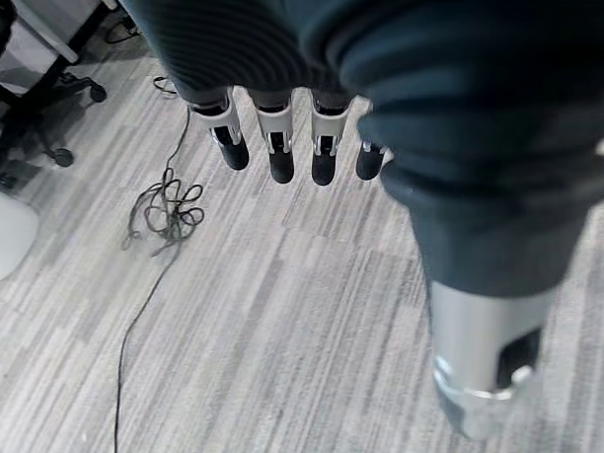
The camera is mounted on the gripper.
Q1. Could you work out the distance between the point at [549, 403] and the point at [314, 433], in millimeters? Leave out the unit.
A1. 324

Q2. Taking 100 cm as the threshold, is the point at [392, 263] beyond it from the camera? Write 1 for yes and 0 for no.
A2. 0

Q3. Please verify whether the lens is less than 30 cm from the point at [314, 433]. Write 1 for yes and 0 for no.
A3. 0

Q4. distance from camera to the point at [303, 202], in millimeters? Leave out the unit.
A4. 657

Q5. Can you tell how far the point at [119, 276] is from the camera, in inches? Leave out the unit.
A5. 29.2

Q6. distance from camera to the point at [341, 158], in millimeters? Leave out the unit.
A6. 677

